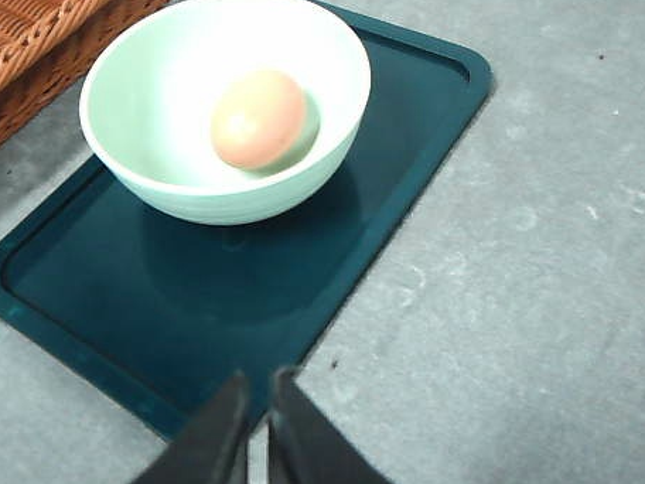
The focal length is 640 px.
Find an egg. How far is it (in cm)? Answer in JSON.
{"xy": [258, 118], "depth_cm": 30.5}
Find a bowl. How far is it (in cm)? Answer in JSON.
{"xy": [153, 113], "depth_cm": 33.5}
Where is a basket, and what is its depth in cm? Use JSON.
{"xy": [4, 7], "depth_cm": 44.8}
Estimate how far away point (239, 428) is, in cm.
10.0
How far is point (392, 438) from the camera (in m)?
0.26
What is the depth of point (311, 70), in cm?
32.9
